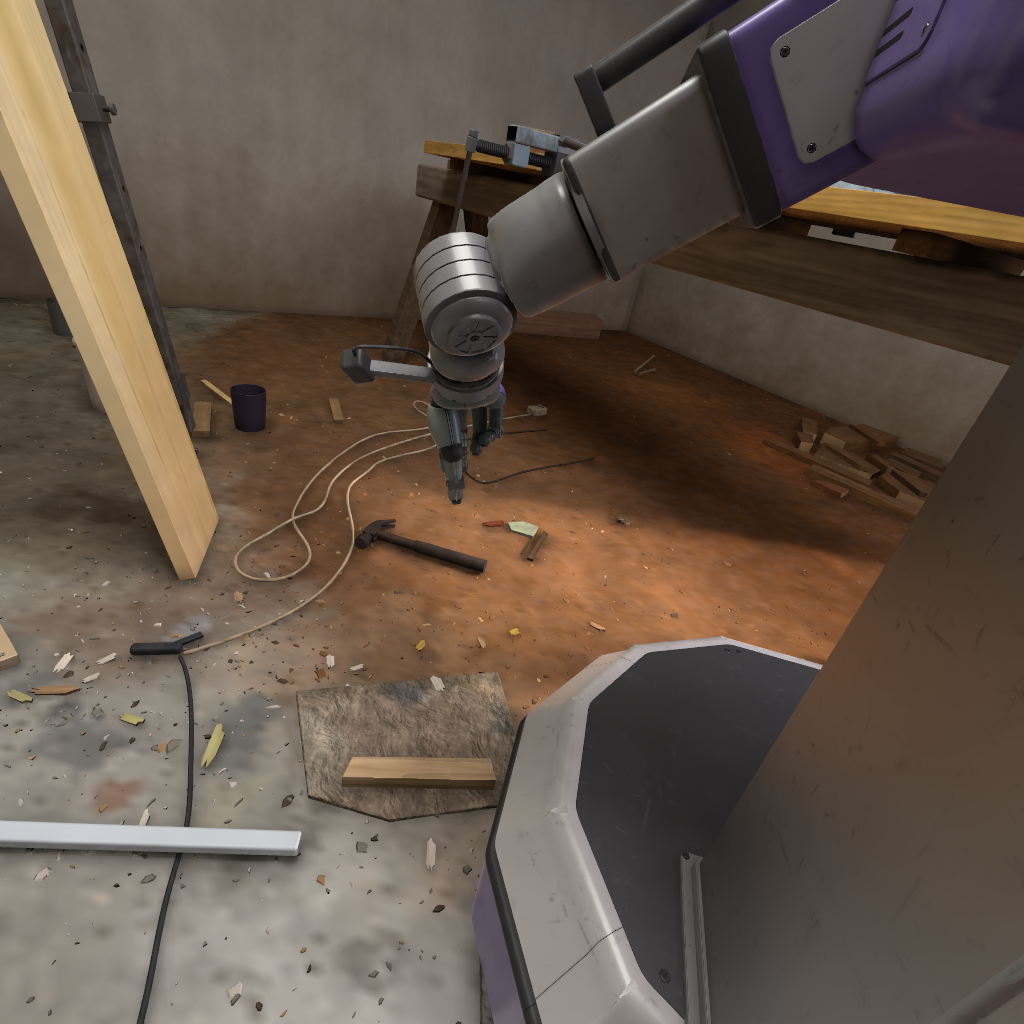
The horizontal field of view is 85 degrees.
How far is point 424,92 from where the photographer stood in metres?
2.583

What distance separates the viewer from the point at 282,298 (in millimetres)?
2706

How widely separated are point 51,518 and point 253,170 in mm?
1969

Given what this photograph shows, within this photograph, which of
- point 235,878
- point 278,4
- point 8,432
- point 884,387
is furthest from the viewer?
point 884,387

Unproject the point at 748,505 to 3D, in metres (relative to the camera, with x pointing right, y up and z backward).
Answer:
(0.743, 0.020, -1.760)

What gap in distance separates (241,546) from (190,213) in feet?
6.478

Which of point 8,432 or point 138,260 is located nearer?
point 138,260

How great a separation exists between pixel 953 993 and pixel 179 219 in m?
2.993

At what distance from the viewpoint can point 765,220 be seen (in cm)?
31.6

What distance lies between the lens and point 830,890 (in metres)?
0.281

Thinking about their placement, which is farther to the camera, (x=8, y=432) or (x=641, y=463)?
(x=641, y=463)

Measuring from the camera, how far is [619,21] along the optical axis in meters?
2.882

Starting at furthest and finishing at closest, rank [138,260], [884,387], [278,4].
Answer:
[884,387] → [278,4] → [138,260]

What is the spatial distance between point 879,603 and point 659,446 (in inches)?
71.71

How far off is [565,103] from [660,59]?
2.183 ft

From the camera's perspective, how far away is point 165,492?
0.944 meters

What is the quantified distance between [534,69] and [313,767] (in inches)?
129.01

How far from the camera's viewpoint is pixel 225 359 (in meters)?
2.043

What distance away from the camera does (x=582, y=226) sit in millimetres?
347

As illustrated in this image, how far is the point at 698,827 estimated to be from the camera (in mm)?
506

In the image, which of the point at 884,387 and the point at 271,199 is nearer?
the point at 271,199

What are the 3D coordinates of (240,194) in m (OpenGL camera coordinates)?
(-1.170, 1.368, -2.412)

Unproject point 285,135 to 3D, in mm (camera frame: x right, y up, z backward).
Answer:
(-967, 1608, -2391)
